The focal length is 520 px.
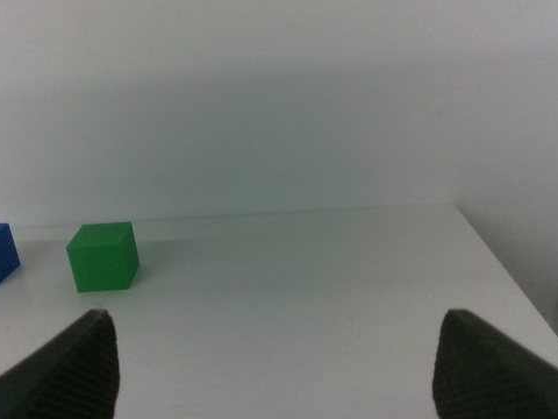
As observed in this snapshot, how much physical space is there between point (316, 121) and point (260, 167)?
3.35 inches

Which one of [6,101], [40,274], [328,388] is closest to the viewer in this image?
[328,388]

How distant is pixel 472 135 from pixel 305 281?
27.4 centimetres

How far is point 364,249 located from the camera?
0.560 meters

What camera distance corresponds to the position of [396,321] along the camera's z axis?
0.441 meters

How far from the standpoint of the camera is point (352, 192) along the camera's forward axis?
64.9cm

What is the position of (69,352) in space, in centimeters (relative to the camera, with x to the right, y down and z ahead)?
(-3.7, 2.5, 9.1)

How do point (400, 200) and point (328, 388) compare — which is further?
point (400, 200)

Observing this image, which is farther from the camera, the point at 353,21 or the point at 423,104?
the point at 423,104

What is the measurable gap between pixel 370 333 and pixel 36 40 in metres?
0.466

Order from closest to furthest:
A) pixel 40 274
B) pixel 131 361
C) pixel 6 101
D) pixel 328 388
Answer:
pixel 328 388, pixel 131 361, pixel 40 274, pixel 6 101

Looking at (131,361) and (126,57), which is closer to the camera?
(131,361)

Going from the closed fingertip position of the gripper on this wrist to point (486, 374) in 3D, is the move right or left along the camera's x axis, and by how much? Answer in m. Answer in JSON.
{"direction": "right", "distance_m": 0.039}

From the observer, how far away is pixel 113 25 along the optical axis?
56.2 cm

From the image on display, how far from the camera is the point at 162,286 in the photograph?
0.513 metres

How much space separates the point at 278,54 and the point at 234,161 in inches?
5.27

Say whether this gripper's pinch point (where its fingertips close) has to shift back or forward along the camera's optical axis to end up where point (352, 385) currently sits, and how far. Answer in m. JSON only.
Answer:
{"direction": "forward", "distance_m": 0.255}

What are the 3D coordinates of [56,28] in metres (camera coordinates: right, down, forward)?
(-0.243, -0.198, 0.562)

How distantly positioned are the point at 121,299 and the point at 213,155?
212mm

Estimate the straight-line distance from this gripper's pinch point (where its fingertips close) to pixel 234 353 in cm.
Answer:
30.5

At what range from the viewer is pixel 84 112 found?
600 millimetres

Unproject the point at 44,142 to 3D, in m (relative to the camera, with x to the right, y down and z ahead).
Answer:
(-0.281, -0.080, 0.615)

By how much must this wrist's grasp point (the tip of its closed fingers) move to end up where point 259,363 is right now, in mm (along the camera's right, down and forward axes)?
(-14, 85, 281)

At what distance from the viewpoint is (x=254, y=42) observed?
0.574 meters

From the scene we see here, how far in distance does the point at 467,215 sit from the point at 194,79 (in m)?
0.368

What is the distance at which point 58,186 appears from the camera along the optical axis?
64.0 cm

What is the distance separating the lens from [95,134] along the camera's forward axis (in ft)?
2.007
